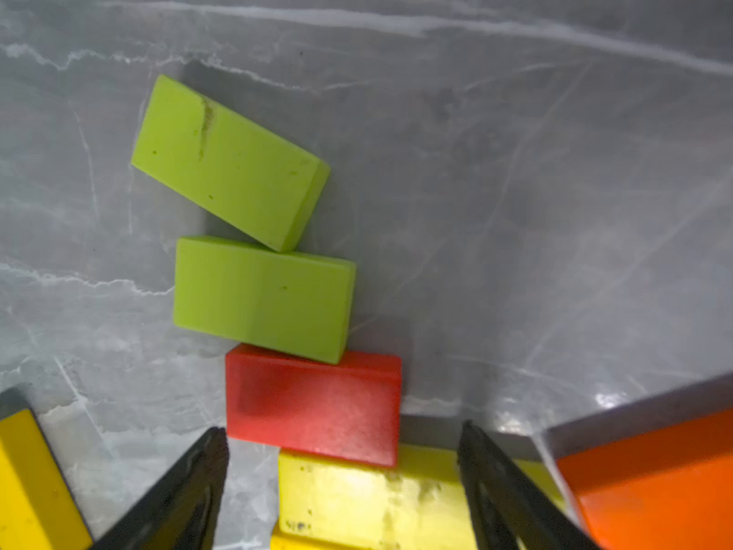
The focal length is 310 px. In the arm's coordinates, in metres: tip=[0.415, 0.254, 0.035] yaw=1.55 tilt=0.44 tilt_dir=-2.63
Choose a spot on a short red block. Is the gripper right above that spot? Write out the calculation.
Short red block: at (312, 404)
Spot straight below the gripper: (336, 433)
Gap right in the picture ≈ -0.008 m
Gap up in the picture ≈ 0.008 m
Picture right, in the arm's axes = (cos(yaw), sin(yaw)) = (cos(1.55), sin(1.55)) = (0.021, 1.000)
Picture up, in the arm's axes = (-sin(yaw), cos(yaw)) = (-1.000, 0.021)
Move = gap right × picture right + gap up × picture up = -0.008 × (0.021, 1.000) + 0.008 × (-1.000, 0.021) = (-0.008, -0.008) m
Target = tip + move = (0.415, 0.254) + (-0.008, -0.008) = (0.407, 0.246) m
Distance to move = √((-0.008)² + (-0.008)²) = 0.011 m
Lined up (within 0.02 m)? 0.011 < 0.02, so yes
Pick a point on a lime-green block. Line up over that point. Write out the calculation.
Lime-green block: at (263, 297)
Spot straight below the gripper: (336, 433)
Gap right in the picture ≈ -0.025 m
Gap up in the picture ≈ 0.040 m
Picture right, in the arm's axes = (cos(yaw), sin(yaw)) = (cos(1.55), sin(1.55)) = (0.021, 1.000)
Picture up, in the arm's axes = (-sin(yaw), cos(yaw)) = (-1.000, 0.021)
Move = gap right × picture right + gap up × picture up = -0.025 × (0.021, 1.000) + 0.040 × (-1.000, 0.021) = (-0.041, -0.024) m
Target = tip + move = (0.415, 0.254) + (-0.041, -0.024) = (0.374, 0.230) m
Distance to move = √((-0.041)² + (-0.024)²) = 0.048 m
Lined up to begin with (within 0.02 m)? 0.048 ≥ 0.02, so no
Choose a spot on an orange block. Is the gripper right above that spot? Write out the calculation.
Orange block: at (666, 475)
Spot straight below the gripper: (336, 433)
Gap right in the picture ≈ 0.091 m
Gap up in the picture ≈ -0.001 m
Picture right, in the arm's axes = (cos(yaw), sin(yaw)) = (cos(1.55), sin(1.55)) = (0.021, 1.000)
Picture up, in the arm's axes = (-sin(yaw), cos(yaw)) = (-1.000, 0.021)
Move = gap right × picture right + gap up × picture up = 0.091 × (0.021, 1.000) + (-0.001) × (-1.000, 0.021) = (0.003, 0.091) m
Target = tip + move = (0.415, 0.254) + (0.003, 0.091) = (0.418, 0.345) m
Distance to move = √(0.003² + 0.091²) = 0.091 m
Lined up (within 0.02 m)? 0.091 ≥ 0.02, so no
